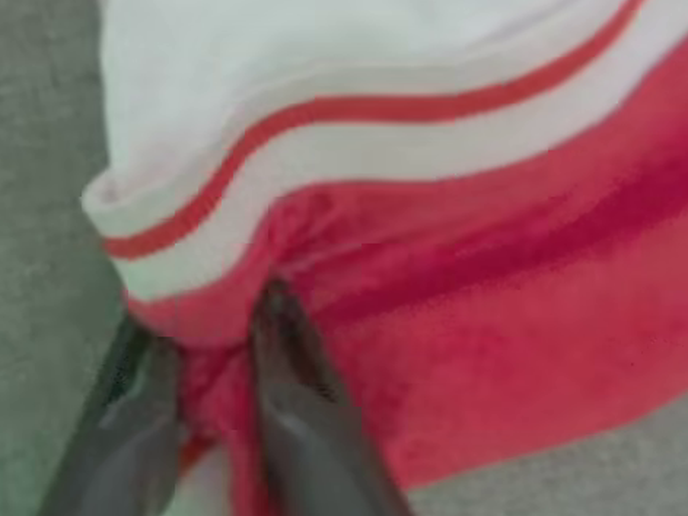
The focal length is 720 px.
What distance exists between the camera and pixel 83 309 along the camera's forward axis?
93 mm

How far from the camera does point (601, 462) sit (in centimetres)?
12.7

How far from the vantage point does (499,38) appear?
10.1cm

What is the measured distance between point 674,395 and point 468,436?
3.7 cm

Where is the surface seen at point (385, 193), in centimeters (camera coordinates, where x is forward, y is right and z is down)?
(9.7, 0.5, -0.9)

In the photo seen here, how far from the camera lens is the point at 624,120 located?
11.0cm

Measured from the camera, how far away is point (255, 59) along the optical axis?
9.0 cm

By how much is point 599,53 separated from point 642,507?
7.5cm

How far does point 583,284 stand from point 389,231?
0.030m

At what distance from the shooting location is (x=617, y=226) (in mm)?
110

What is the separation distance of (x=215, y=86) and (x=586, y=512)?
91 mm

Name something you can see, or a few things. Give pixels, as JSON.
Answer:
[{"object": "red hem", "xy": [223, 370]}]

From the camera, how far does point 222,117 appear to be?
87 mm

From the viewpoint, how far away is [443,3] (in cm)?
9.7

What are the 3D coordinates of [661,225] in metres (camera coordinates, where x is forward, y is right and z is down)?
(0.111, 0.044, -0.005)
